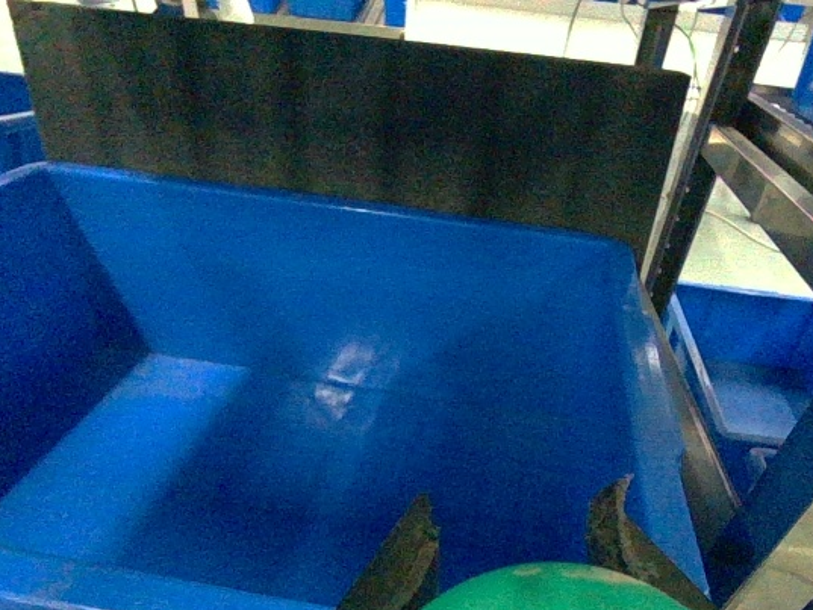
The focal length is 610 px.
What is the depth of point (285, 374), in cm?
53.9
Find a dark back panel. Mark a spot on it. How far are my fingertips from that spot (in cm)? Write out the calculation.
Where the fingertips would meet: at (510, 513), depth ≈ 10.1 cm
Dark back panel: at (344, 123), depth ≈ 42.9 cm
Forward = object depth - fingertip depth = 42.9 - 10.1 = 32.8 cm
Right of the fingertips ≈ -8.7 cm
Down from the fingertips ≈ -20.0 cm
Straight-line distance = sqrt(forward^2 + right^2 + down^2) = sqrt(32.8^2 + (-8.7)^2 + (-20.0)^2) = 39.4 cm
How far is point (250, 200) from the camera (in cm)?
45.1
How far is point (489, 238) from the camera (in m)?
0.44
